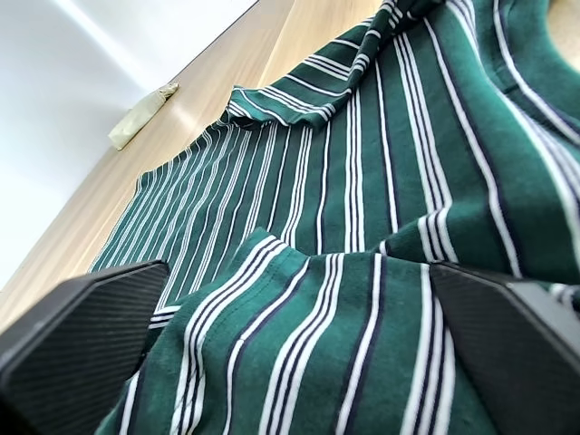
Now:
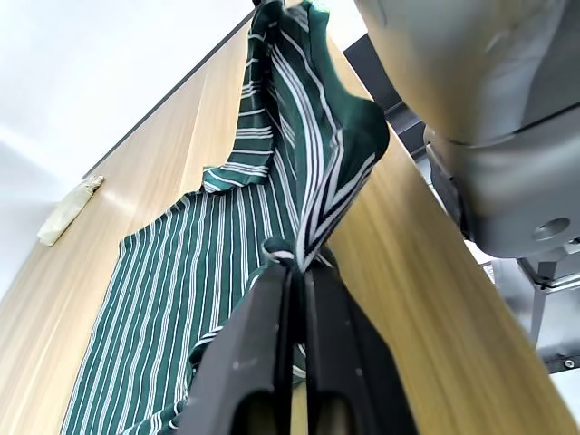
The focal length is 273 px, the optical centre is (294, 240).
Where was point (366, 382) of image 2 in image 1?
on the gripper
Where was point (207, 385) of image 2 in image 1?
on the gripper
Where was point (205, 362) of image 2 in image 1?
on the gripper
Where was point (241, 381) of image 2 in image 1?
on the gripper
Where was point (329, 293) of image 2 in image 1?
on the gripper
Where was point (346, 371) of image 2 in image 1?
on the gripper
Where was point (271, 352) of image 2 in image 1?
on the gripper
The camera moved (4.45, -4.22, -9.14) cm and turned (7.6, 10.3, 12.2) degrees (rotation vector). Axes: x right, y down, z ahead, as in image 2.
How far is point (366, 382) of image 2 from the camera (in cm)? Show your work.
Same point in image 1: it moves with the camera, so can't triangulate
Depth ≈ 5.3 cm
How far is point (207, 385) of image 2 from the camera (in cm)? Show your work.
Same point in image 1: it moves with the camera, so can't triangulate
Depth ≈ 5.7 cm
